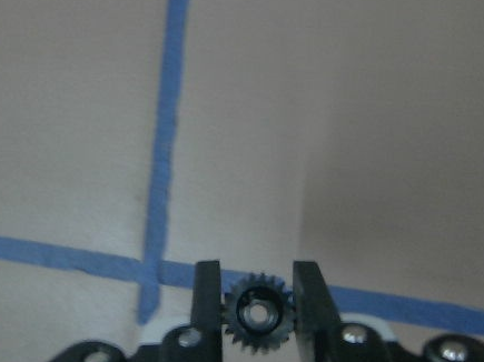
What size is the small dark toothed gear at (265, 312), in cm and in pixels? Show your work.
True size ≈ 1.9 cm
Edge pixels: (223, 316), (294, 310)
Size in pixels = √((294 - 223)² + (316 - 310)²) = 71 px
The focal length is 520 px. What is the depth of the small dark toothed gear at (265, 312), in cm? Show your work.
Depth = focal length × true size / size in pixels = 520 × 1.9 / 71 = 13.9 cm
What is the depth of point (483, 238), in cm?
19.3
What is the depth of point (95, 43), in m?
0.23
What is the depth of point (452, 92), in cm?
20.0
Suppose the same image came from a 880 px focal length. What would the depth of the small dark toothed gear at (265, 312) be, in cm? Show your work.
Depth = focal length × true size / size in pixels = 880 × 1.9 / 71 = 23.5 cm
